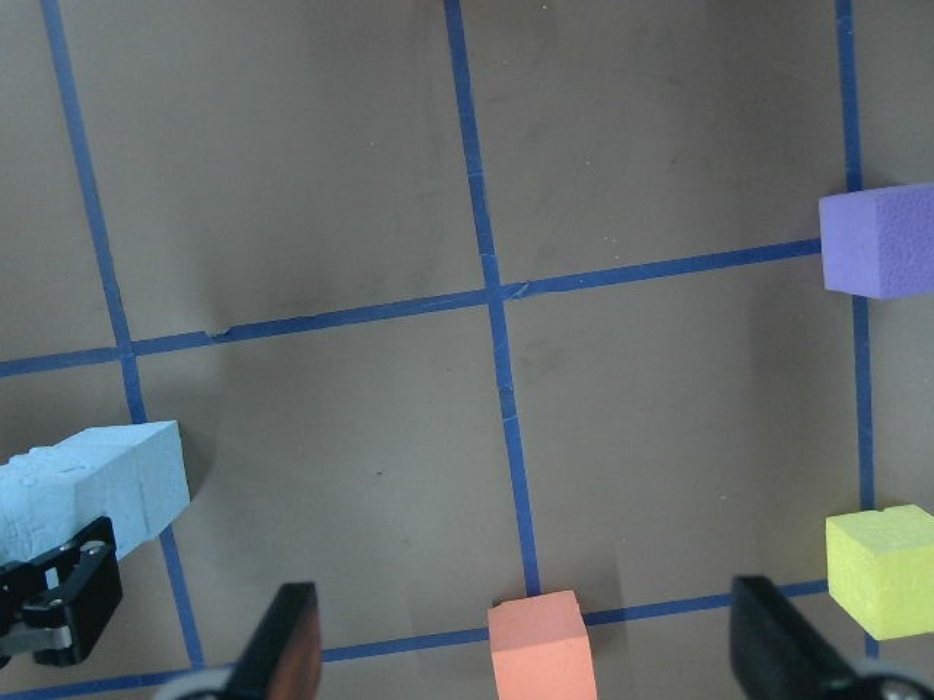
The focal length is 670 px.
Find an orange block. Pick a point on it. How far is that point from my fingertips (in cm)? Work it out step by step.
Where the fingertips would meet: at (521, 598), depth ~ 16.0 cm
Orange block: at (540, 645), depth ~ 41.7 cm
Forward = object depth - fingertip depth = 41.7 - 16.0 = 25.7 cm
Right of the fingertips ~ 2.9 cm
Down from the fingertips ~ 12.6 cm
Straight-line distance = sqrt(forward**2 + right**2 + down**2) = sqrt(25.7**2 + 2.9**2 + 12.6**2) = 28.8 cm
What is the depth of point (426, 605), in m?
0.478
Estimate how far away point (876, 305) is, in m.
0.444
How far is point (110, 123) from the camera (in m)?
0.420
